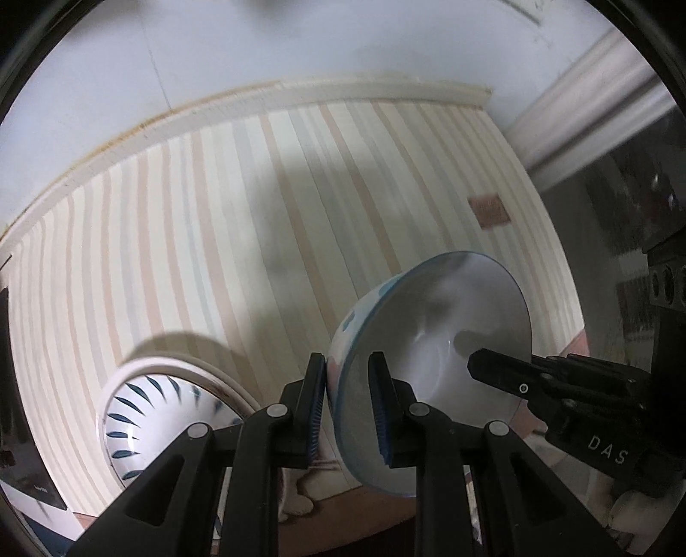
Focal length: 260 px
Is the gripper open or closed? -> The gripper is partly open, with its fingers on either side of the bowl's rim.
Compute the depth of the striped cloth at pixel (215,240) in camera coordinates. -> about 23.9 centimeters
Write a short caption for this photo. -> A robot gripper handles a white bowl above a striped cloth, with a leaf-patterned dish nearby.
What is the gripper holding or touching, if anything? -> A white bowl
